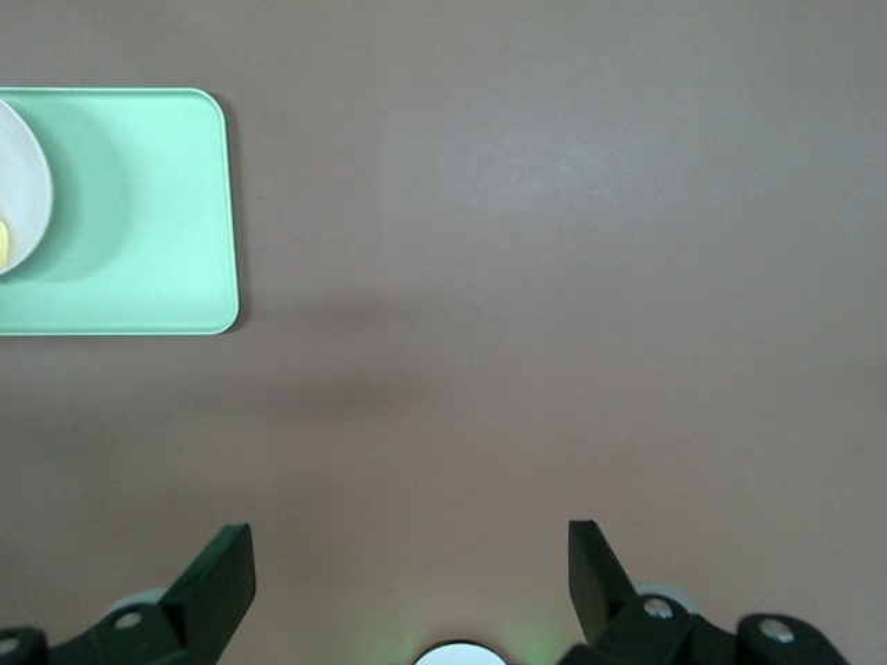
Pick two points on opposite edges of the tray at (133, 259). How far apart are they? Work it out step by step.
Physical span: about 26.7 cm
Edges: (119, 89), (119, 333)
Apparent span = 333 - 89 = 244 px
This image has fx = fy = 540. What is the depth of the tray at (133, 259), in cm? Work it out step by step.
Distance = focal length * physical span / apparent span = 540 * 26.7 / 244 = 59.1 cm
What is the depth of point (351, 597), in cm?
68.9
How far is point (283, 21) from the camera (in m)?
0.558
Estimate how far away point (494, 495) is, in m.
0.662
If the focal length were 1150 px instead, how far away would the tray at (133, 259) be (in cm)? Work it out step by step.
Distance = focal length * physical span / apparent span = 1150 * 26.7 / 244 = 125.8 cm
